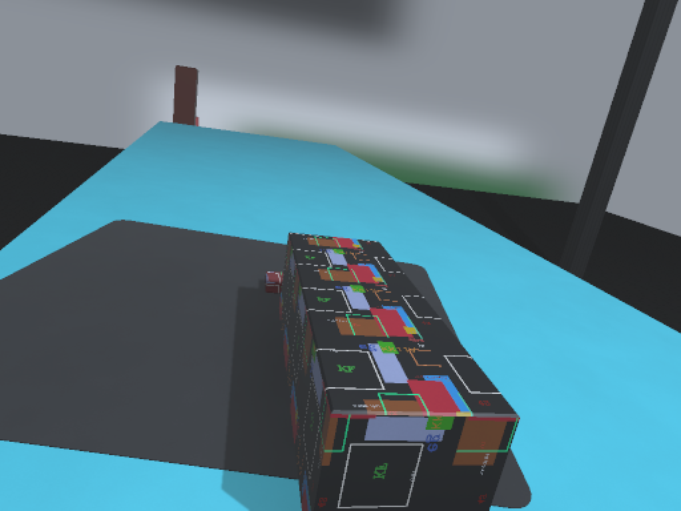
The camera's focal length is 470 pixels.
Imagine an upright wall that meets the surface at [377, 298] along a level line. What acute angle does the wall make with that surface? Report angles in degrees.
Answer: 90 degrees
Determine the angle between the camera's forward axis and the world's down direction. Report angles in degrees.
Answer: 72 degrees
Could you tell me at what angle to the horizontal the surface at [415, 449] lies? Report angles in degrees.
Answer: 90 degrees
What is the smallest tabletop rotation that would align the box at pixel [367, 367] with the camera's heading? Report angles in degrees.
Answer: 13 degrees
